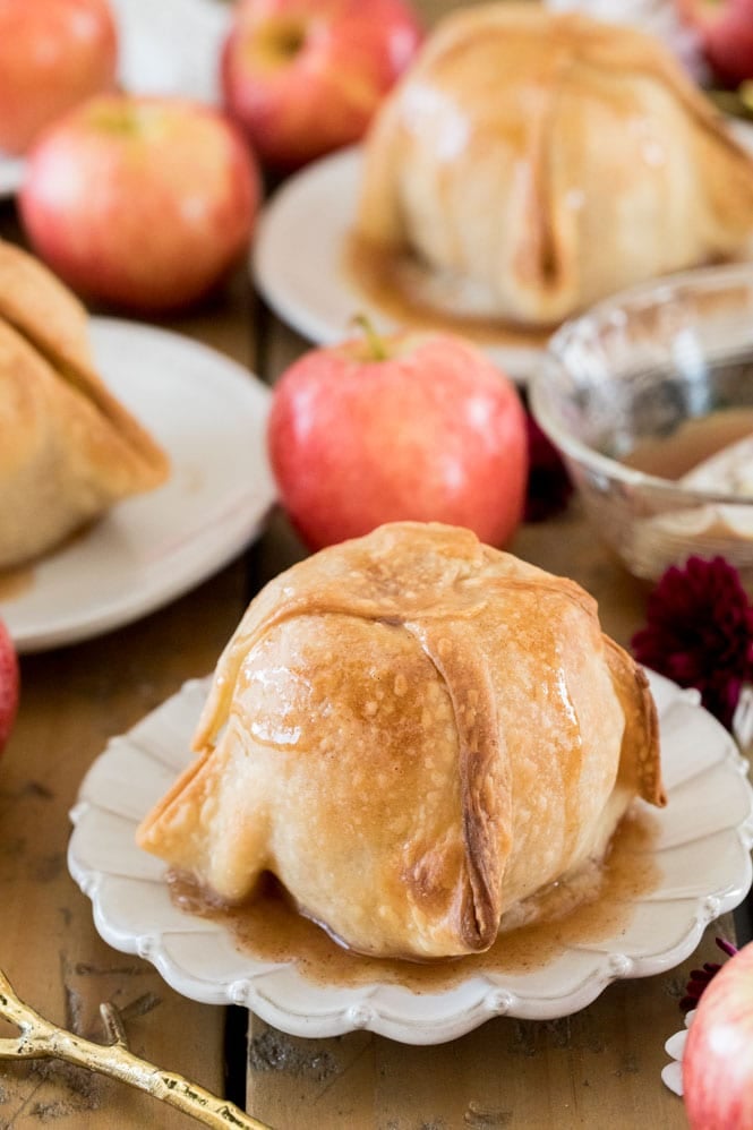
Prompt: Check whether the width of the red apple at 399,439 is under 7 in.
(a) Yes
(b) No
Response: a

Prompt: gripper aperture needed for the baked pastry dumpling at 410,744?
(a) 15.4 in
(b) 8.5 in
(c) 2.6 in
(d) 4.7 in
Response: d

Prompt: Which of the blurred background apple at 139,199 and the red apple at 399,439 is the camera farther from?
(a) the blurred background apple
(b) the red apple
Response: a

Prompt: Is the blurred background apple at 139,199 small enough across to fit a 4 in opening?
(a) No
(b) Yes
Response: b

